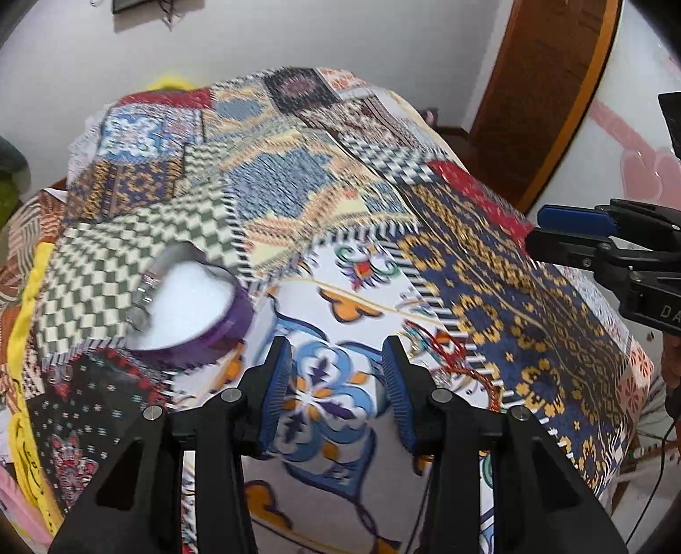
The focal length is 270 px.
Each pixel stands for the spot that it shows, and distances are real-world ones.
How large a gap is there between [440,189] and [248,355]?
0.28 metres

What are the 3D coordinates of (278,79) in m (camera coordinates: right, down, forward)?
(-0.162, -0.521, 0.566)

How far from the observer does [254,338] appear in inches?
6.73

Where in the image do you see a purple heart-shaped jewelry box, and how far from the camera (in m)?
[191, 309], 0.173 m

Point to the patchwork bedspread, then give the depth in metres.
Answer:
(337, 176), 0.265 metres

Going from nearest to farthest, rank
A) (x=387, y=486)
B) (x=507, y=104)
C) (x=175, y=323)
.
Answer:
(x=387, y=486) < (x=175, y=323) < (x=507, y=104)

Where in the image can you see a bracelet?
(149, 285)

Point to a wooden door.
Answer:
[545,83]

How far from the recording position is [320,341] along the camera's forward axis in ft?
0.52

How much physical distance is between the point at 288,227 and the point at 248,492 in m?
0.21

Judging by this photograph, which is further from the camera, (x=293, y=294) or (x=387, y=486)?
(x=293, y=294)

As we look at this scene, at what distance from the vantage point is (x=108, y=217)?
0.26 m

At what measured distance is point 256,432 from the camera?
0.07m

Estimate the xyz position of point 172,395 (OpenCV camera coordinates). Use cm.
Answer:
(-11.7, 8.3, 15.0)

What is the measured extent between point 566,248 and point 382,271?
12.7cm

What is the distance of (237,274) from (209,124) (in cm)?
40.9

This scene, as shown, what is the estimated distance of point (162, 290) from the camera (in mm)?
187

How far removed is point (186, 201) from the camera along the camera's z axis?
0.27 meters

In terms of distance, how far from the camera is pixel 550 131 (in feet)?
3.54

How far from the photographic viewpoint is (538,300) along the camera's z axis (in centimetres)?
18.5

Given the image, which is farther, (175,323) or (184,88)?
(184,88)
